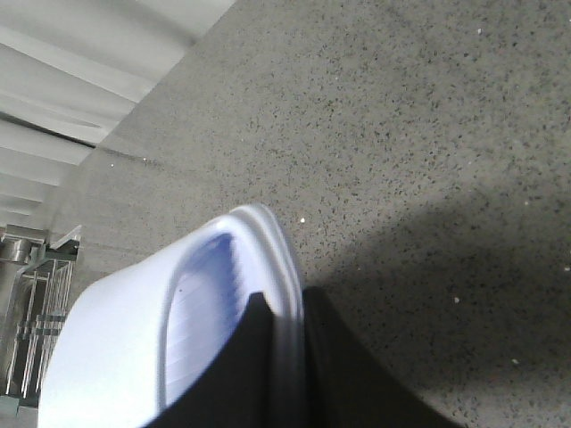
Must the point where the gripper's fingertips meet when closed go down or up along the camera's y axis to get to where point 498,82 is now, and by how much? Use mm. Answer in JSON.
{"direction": "up", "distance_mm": 106}

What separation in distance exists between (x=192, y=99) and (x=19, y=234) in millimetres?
688

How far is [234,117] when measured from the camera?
0.51 meters

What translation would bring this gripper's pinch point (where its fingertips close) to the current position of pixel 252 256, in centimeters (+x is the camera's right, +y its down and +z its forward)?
(-1.1, -1.7, 0.4)

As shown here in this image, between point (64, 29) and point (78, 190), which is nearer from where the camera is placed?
point (64, 29)

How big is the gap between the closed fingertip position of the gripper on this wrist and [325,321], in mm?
25

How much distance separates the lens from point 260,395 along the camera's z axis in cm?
7.0

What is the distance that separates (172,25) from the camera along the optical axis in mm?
639

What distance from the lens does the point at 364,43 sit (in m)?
0.37

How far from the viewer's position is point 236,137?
49.3cm

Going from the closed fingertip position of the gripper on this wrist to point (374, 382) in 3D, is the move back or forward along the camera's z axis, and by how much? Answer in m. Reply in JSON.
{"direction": "back", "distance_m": 0.045}

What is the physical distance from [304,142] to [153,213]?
1.016 ft

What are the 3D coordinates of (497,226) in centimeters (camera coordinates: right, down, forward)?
(11.7, 1.2, 24.6)

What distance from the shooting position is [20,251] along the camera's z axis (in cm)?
103.7

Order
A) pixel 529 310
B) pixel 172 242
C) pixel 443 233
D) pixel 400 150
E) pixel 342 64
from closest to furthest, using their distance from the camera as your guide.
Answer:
1. pixel 529 310
2. pixel 443 233
3. pixel 400 150
4. pixel 342 64
5. pixel 172 242

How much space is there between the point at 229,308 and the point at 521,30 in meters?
0.24

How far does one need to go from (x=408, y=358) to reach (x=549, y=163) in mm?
136

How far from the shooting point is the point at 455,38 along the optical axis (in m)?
0.30

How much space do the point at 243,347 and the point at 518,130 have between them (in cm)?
22.7

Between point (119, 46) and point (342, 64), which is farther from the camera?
point (119, 46)

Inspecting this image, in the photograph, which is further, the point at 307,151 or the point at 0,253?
the point at 0,253

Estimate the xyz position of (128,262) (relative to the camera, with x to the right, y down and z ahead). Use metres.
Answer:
(-0.237, 0.085, 0.647)

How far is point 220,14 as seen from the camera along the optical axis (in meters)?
0.61

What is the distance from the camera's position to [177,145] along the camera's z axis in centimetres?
61.8

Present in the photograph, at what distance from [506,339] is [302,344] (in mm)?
185

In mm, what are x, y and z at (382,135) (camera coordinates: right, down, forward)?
(70, -52, 328)

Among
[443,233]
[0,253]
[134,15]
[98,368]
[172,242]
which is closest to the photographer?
[98,368]
